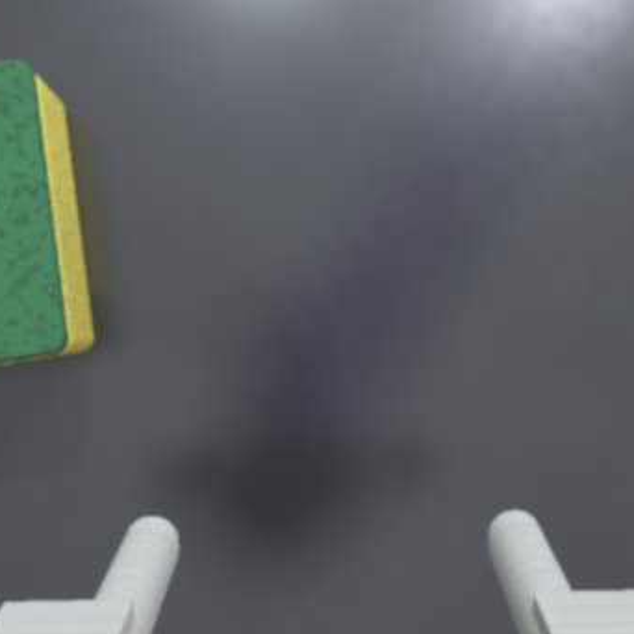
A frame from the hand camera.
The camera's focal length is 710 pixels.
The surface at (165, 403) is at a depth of 7.6 inches.
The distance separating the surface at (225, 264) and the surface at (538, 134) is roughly 3.9 inches.
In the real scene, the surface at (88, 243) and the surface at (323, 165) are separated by 2.7 inches, point to point.
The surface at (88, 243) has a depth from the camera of 7.6 inches.
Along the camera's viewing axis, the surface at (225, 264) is 7.7 inches out.
